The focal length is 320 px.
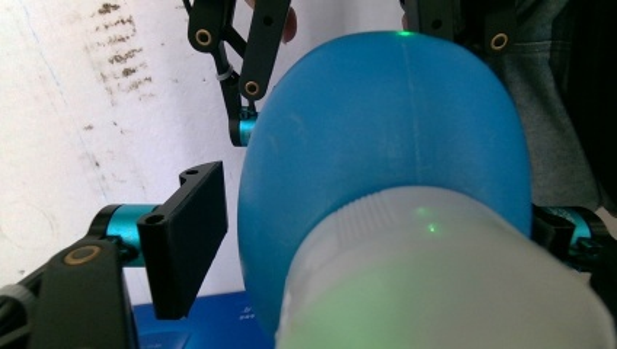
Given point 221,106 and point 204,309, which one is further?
point 204,309

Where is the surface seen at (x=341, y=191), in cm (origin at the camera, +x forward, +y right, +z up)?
(8.0, 0.8, -0.4)

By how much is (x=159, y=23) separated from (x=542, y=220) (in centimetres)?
26.4

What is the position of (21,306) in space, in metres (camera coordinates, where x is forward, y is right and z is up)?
(0.069, -0.063, -0.029)

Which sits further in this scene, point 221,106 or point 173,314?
point 221,106

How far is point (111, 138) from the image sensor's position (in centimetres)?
26.6

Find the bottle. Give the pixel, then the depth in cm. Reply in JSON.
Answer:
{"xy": [386, 146], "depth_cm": 7.9}

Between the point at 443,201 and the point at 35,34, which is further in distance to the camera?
the point at 35,34

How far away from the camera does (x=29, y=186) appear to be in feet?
0.929

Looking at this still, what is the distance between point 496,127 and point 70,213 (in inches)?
13.57

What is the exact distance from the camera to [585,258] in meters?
0.088

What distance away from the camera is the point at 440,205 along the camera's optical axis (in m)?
0.068

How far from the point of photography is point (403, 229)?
64 mm

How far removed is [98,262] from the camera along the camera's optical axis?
73 millimetres

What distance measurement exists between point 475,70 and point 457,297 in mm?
59

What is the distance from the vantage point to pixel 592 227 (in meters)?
0.094

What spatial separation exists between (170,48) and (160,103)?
44 mm

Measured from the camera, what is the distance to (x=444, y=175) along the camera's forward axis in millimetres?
78
